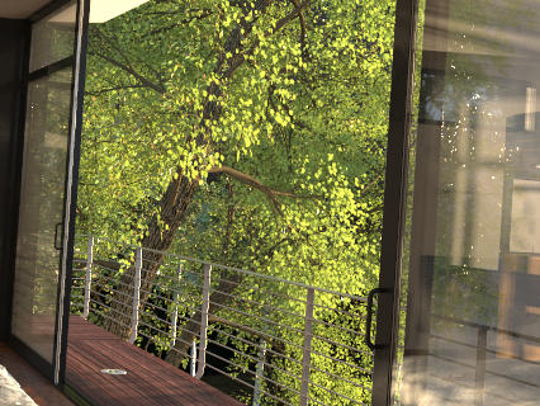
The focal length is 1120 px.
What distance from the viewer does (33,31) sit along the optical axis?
827 cm

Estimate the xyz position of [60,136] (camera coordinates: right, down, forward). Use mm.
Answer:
(-1352, -429, 7177)

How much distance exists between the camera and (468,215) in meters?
2.77

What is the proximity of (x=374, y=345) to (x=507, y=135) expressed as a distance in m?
0.78

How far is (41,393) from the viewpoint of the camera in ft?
21.5

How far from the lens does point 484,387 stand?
2664 millimetres

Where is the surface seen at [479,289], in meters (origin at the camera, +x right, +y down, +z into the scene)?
(0.50, 0.21, 2.71)

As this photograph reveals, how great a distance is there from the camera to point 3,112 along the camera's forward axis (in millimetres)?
8557

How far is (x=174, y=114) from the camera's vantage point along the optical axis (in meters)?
10.6

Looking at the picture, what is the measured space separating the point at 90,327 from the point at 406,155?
707 centimetres

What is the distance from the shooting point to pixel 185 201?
12472 mm

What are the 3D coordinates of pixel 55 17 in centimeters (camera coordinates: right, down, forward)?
(-146, -127, 757)

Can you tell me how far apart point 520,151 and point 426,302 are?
54cm

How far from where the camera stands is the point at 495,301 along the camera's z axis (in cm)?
265

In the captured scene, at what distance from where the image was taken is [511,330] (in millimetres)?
2580
